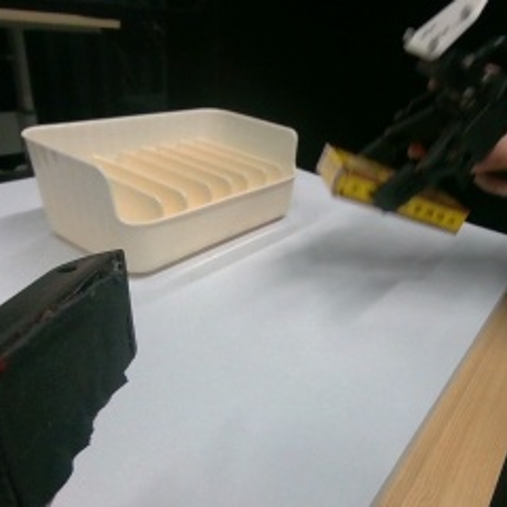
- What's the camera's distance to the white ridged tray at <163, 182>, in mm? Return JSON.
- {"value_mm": 390}
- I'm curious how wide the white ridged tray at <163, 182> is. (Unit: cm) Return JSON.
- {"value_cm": 22.7}
